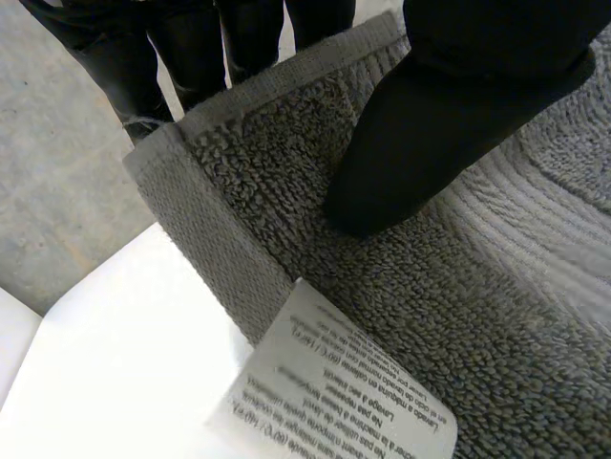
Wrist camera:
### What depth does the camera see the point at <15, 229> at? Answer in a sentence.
It's roughly 473 mm from the lens.

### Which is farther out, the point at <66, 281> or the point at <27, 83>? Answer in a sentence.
I think the point at <66, 281>.

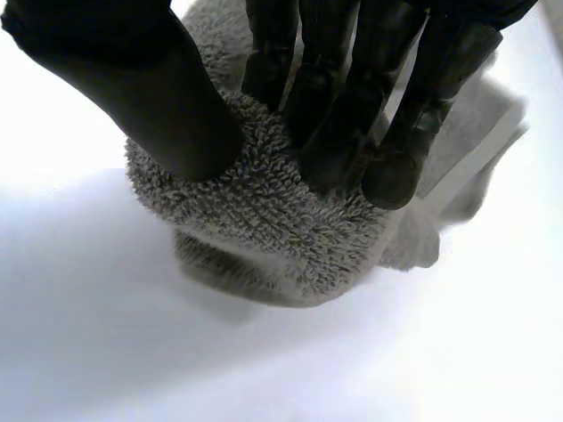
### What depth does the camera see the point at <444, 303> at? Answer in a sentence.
It's roughly 358 mm from the lens.

